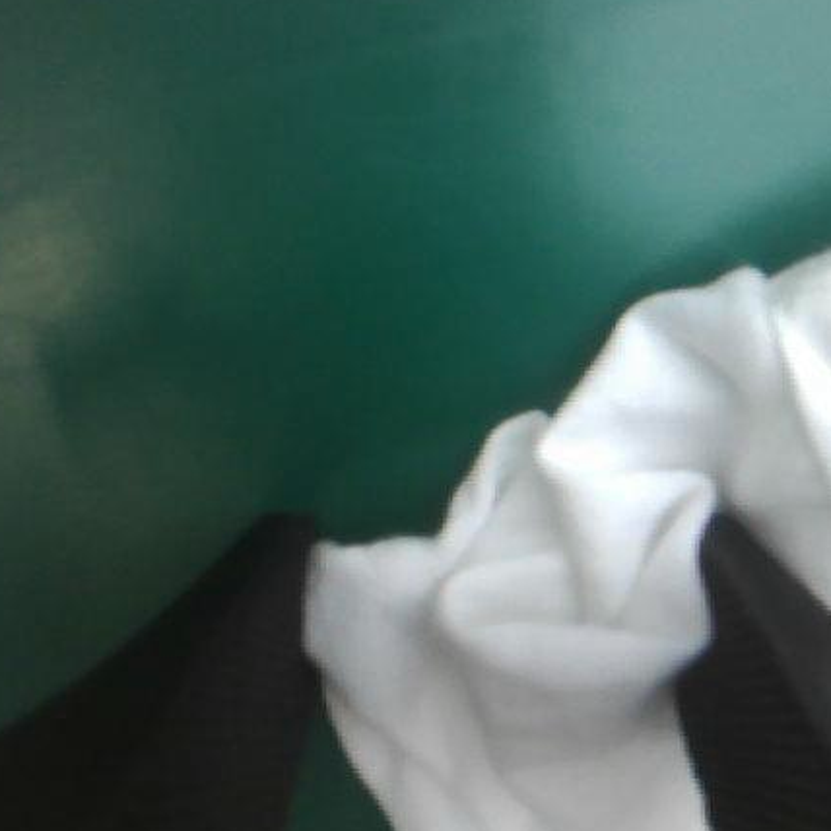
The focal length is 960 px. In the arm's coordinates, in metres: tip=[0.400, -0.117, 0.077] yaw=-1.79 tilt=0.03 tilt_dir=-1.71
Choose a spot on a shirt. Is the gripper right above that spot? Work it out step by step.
Shirt: pixel (550, 589)
Going straight down, the gripper lands at: (505, 580)
Error right in the picture ≈ 0.005 m
Error up in the picture ≈ 0.001 m
Picture right, in the arm's axes = (cos(yaw), sin(yaw)) = (cos(-1.79), sin(-1.79)) = (-0.217, -0.976)
Picture up, in the arm's axes = (-sin(yaw), cos(yaw)) = (0.976, -0.217)
Move = error right × picture right + error up × picture up = 0.005 × (-0.217, -0.976) + 0.001 × (0.976, -0.217) = (0.000, -0.005) m
Target = tip + move = (0.400, -0.117) + (0.000, -0.005) = (0.400, -0.122) m
Distance to move = √(0.000² + (-0.005)²) = 0.005 m
Lined up (within 0.02 m)? 0.005 < 0.02, so yes
